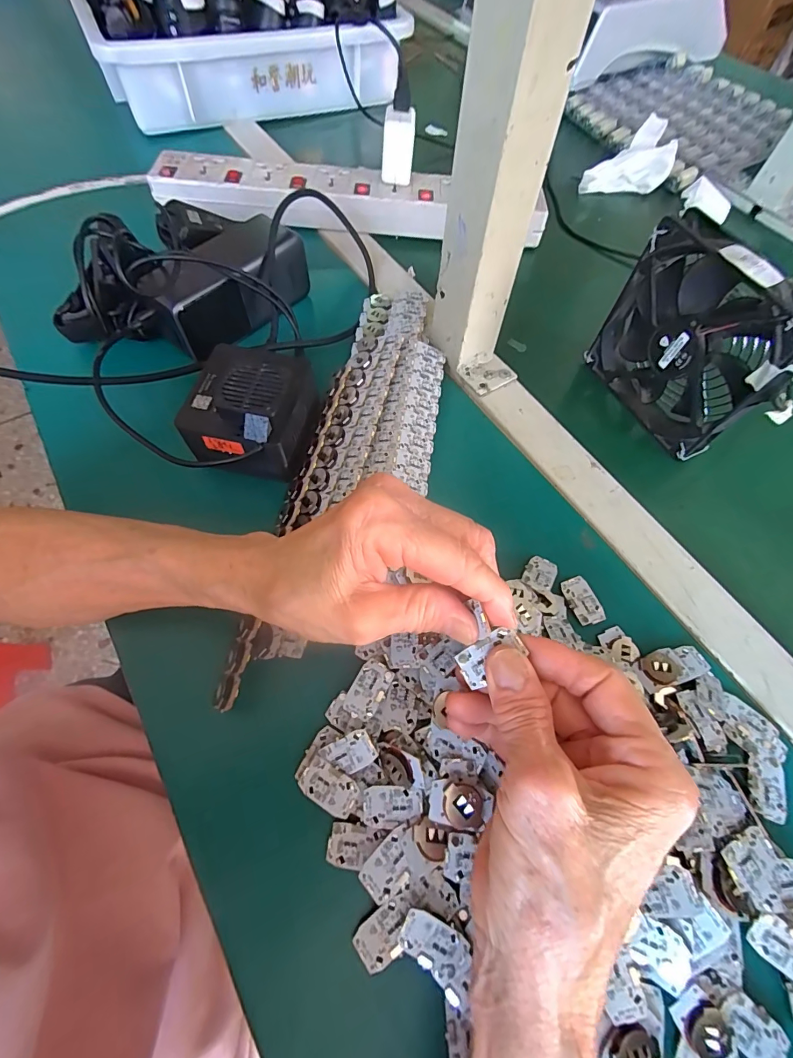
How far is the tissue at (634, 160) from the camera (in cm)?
48.3
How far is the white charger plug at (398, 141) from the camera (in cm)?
40.1
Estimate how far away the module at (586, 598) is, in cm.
26.5
